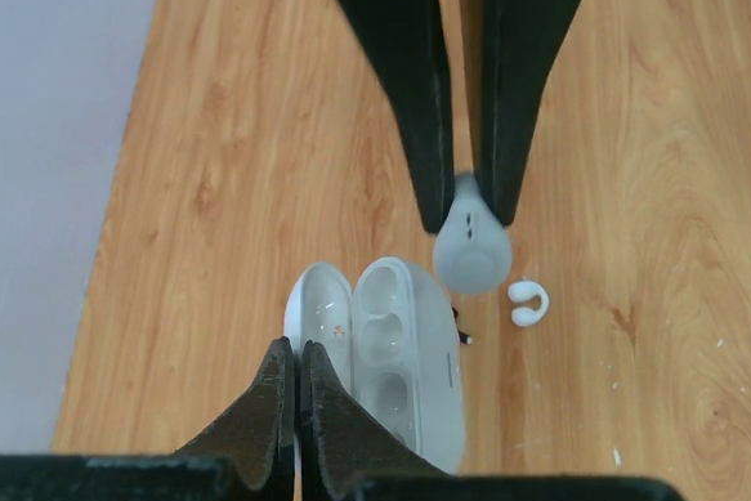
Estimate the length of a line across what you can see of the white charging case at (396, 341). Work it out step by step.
Real span ≈ 5.5 cm
Edge pixels: (308, 268), (461, 396)
Apparent span = √((461 - 308)² + (396 - 268)²) = 199 px
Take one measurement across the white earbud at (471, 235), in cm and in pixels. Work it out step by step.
Real span ≈ 1.4 cm
Edge pixels: (443, 226), (510, 248)
Apparent span = √((510 - 443)² + (248 - 226)²) = 71 px
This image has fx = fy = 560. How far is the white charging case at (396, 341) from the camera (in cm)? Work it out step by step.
Distance = focal length × real span / apparent span = 560 × 5.5 / 199 = 15.5 cm
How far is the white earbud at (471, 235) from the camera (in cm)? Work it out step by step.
Distance = focal length × real span / apparent span = 560 × 1.4 / 71 = 11.0 cm
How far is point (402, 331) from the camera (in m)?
0.152
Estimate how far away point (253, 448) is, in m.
0.082
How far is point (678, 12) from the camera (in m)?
0.353
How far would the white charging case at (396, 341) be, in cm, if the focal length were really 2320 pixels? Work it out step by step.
Distance = focal length × real span / apparent span = 2320 × 5.5 / 199 = 64.1 cm
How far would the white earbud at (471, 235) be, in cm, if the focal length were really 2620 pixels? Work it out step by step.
Distance = focal length × real span / apparent span = 2620 × 1.4 / 71 = 51.7 cm
